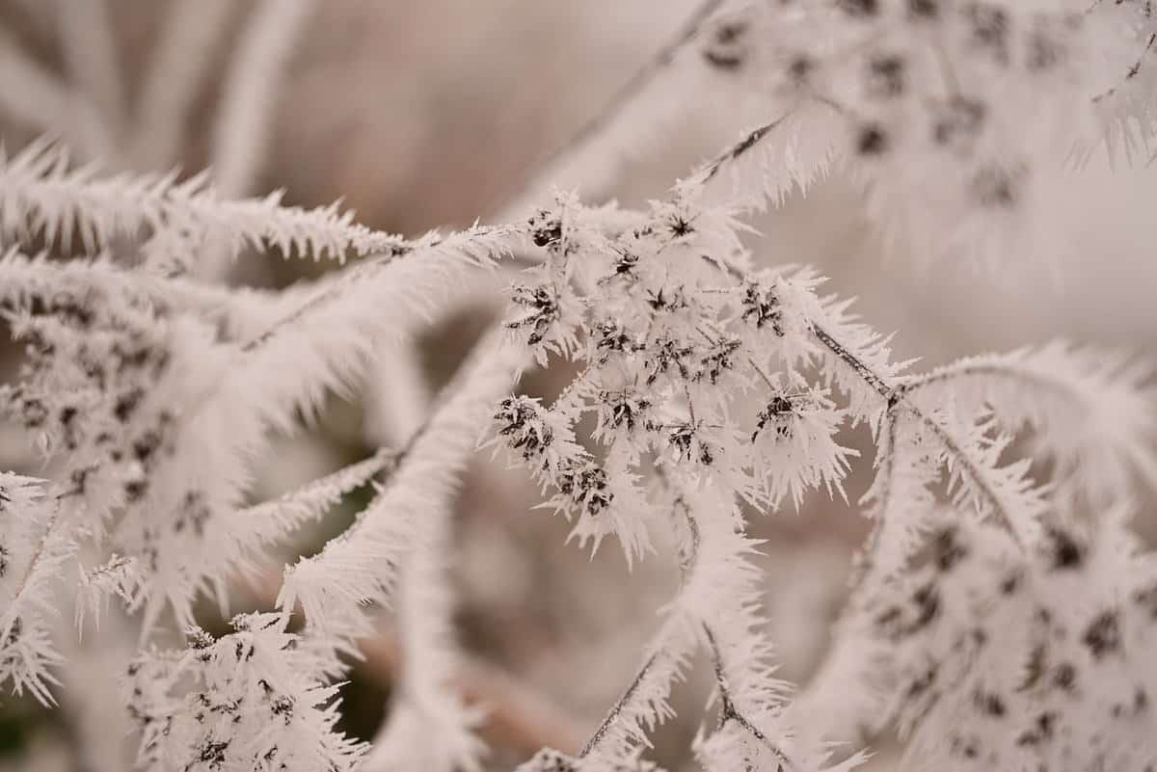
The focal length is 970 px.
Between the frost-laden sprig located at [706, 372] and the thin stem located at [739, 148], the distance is 23 millimetres.
